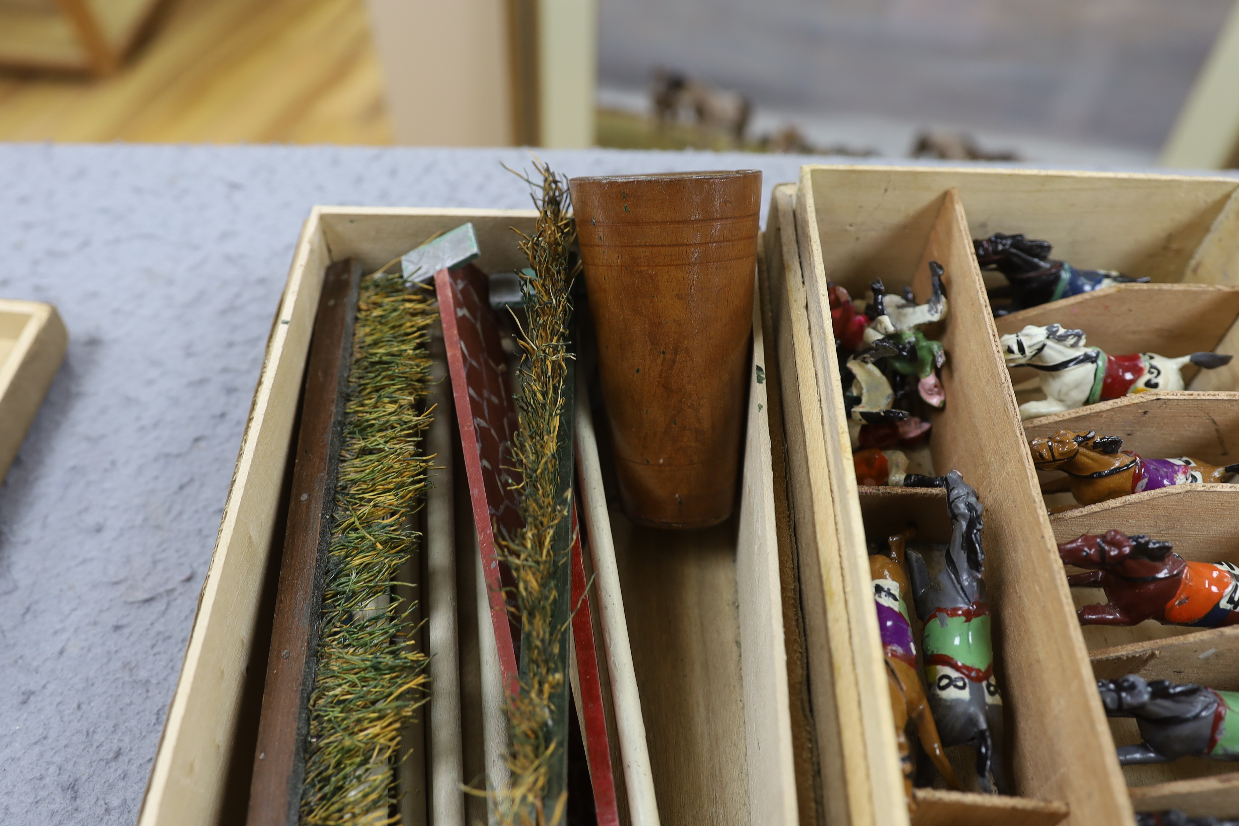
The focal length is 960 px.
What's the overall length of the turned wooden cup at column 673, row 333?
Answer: Estimated 89 millimeters.
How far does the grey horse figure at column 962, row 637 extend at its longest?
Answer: I make the grey horse figure at column 962, row 637 about 74 millimeters.
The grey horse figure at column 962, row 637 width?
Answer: My estimate is 15 millimeters.
